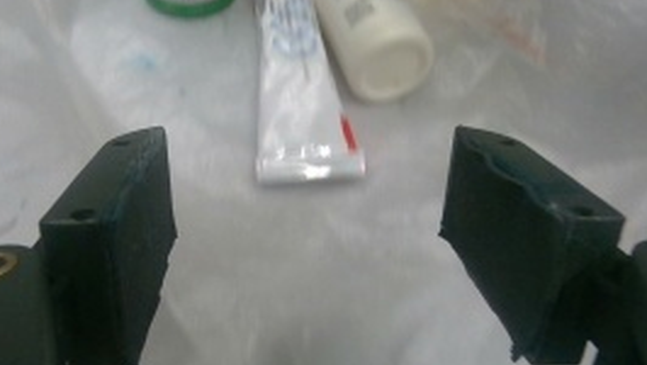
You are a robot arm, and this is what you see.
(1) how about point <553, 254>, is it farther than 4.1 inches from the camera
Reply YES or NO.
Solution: NO
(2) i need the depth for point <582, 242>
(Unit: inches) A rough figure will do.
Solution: 3 inches
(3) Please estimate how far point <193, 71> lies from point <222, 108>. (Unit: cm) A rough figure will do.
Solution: 2 centimetres
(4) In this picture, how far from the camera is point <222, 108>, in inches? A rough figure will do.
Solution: 7 inches
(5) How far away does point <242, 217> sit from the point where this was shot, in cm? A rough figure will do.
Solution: 16 centimetres
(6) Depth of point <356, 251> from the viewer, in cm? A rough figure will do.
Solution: 16 centimetres
